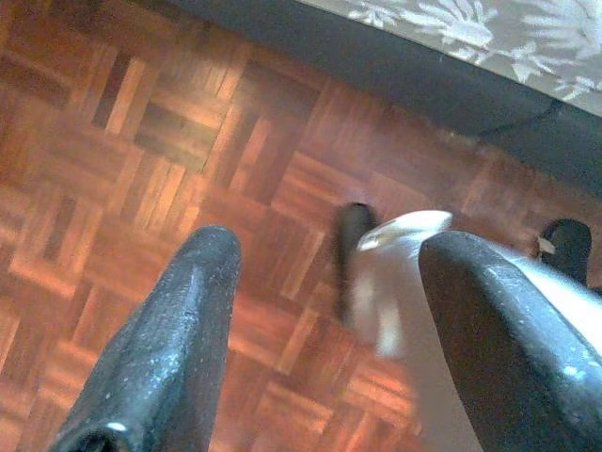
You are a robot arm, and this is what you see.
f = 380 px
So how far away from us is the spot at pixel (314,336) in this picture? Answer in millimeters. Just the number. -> 696
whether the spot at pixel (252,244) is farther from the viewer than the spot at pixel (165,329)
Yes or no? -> yes
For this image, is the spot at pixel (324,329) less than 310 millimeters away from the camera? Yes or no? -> no
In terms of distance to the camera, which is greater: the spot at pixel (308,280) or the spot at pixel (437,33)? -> spot at pixel (308,280)
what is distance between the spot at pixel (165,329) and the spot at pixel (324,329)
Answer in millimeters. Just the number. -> 657
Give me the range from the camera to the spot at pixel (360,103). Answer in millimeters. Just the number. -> 635
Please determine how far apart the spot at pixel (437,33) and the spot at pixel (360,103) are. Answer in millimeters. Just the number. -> 284
